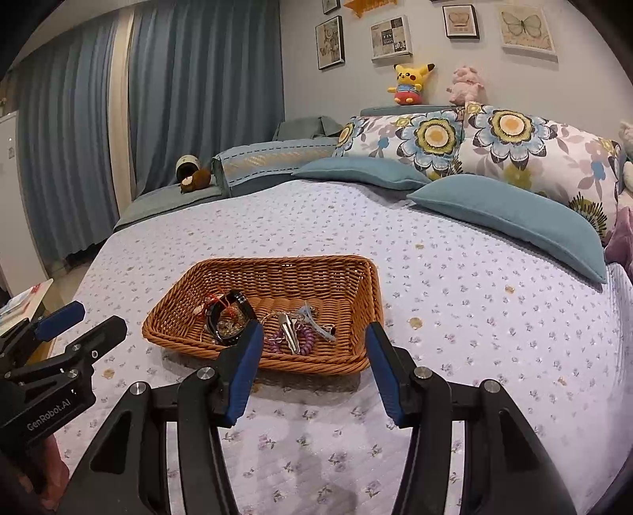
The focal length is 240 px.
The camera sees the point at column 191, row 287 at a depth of 0.345m.
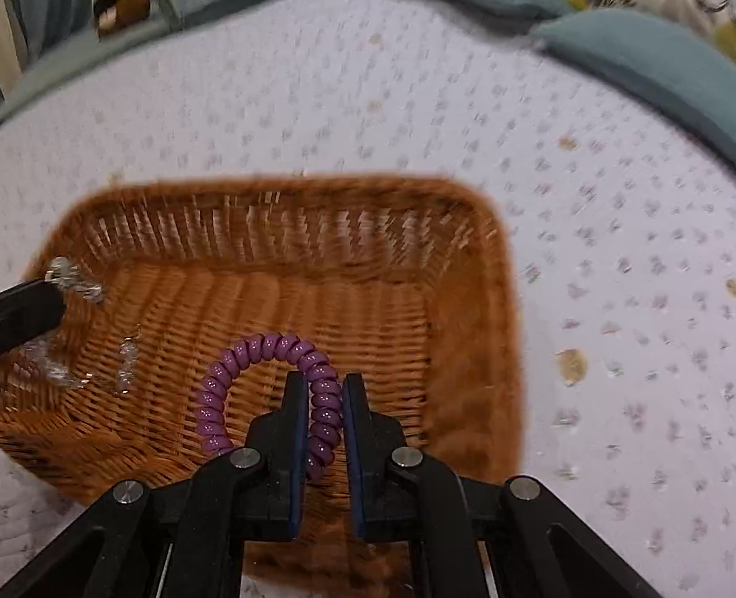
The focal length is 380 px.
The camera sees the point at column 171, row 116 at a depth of 0.391m.
